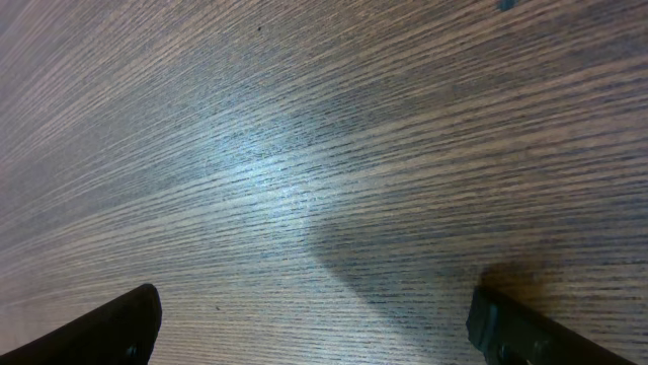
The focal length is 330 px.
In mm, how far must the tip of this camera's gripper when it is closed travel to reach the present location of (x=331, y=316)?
34

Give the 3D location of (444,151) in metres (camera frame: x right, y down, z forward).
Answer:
(0.037, -0.009, 0.098)

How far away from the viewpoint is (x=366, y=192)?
0.11 m

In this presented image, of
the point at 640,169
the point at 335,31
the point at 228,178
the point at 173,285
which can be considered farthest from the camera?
the point at 173,285

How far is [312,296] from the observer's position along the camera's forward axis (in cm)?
12.8

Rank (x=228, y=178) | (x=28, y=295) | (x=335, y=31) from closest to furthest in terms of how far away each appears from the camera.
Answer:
(x=335, y=31) < (x=228, y=178) < (x=28, y=295)

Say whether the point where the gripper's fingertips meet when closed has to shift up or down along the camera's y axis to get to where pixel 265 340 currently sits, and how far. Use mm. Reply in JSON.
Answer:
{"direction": "down", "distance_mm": 34}

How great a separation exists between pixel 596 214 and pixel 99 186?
22.6cm

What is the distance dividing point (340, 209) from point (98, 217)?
6.29 inches

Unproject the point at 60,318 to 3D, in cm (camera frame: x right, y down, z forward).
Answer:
(-18.9, 10.0, 23.6)

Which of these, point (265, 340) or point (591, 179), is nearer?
point (591, 179)

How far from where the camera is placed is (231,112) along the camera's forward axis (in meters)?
0.14

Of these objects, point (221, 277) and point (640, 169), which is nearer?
point (640, 169)

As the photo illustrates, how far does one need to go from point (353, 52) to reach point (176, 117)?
0.09 m

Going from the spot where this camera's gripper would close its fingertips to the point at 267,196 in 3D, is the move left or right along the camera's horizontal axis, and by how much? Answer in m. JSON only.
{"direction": "left", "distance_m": 0.021}

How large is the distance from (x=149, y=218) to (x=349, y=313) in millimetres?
116

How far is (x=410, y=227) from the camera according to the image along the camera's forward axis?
4.18 inches

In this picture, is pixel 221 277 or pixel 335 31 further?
pixel 221 277

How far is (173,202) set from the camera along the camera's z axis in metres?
0.16

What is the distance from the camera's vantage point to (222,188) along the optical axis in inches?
5.63

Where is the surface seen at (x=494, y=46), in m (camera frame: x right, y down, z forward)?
(0.047, -0.037, 0.089)

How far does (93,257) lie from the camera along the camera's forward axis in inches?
7.99

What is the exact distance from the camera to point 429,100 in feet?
0.32

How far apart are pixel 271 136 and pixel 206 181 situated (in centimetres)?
4.2

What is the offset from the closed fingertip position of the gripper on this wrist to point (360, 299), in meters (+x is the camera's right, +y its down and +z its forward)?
(0.015, 0.007, 0.023)

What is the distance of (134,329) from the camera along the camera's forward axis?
0.08 meters

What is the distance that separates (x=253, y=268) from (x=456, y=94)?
10.3 centimetres
